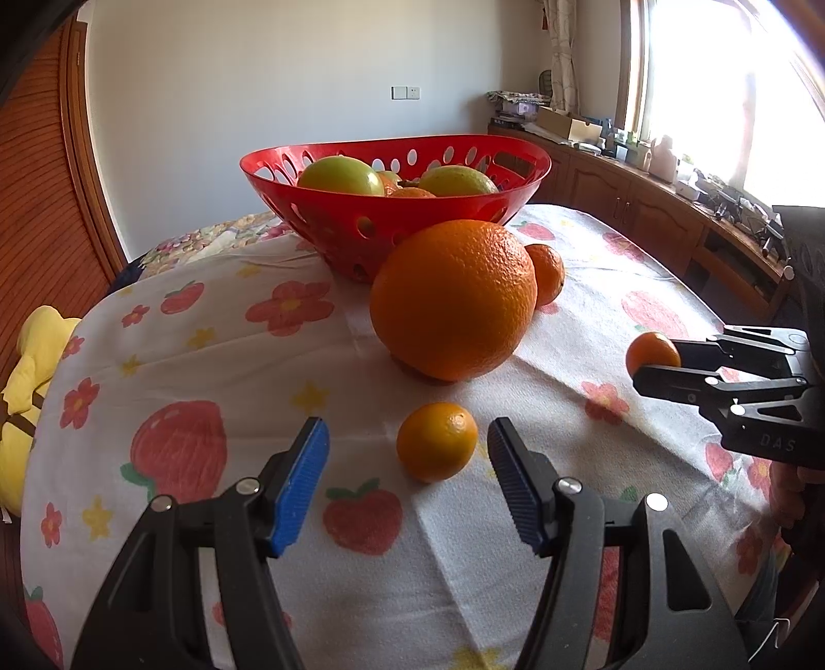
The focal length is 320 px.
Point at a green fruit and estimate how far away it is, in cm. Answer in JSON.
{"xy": [333, 173], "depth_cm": 15.7}
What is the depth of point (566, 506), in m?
0.064
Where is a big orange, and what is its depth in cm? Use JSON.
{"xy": [454, 294], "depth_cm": 12.6}
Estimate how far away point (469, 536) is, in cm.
11.4
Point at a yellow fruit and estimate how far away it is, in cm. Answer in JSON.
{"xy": [436, 440], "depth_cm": 11.9}
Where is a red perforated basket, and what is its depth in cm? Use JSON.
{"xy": [353, 231], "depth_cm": 16.8}
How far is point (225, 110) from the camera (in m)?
1.169
